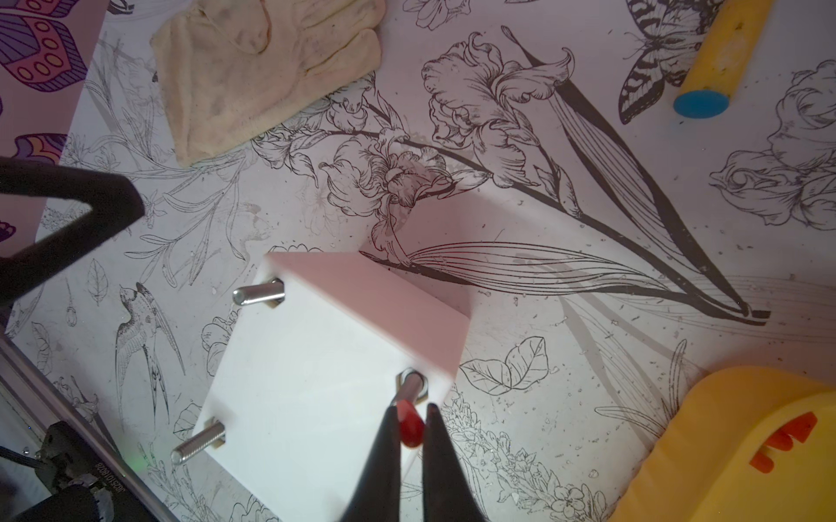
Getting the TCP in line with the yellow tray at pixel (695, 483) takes 0.142 meters right and 0.073 meters down.
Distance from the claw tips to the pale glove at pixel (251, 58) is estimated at 0.319 meters.
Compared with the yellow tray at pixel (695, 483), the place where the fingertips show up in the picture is higher.
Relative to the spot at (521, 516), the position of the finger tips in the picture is higher.
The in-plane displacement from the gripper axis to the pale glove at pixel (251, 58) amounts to 0.149 meters left and 0.119 meters up.
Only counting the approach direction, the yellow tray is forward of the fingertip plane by 0.023 meters.
